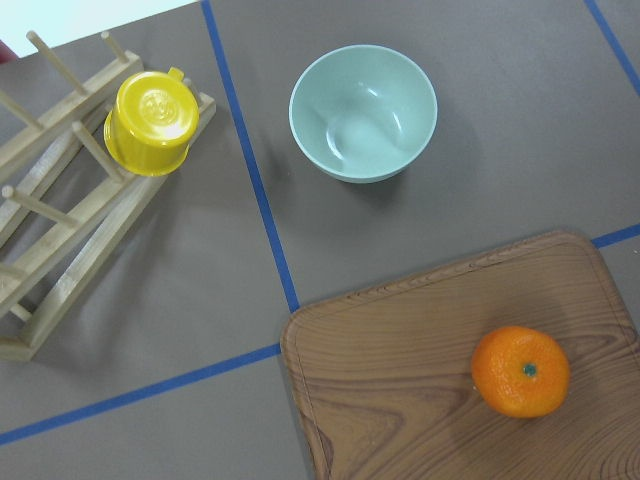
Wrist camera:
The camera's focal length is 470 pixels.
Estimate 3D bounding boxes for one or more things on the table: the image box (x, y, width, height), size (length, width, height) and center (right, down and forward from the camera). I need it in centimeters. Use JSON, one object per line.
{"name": "light green bowl", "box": [289, 45, 148, 138], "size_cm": [12.9, 12.9, 5.3], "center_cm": [4.2, -11.6, 45.5]}

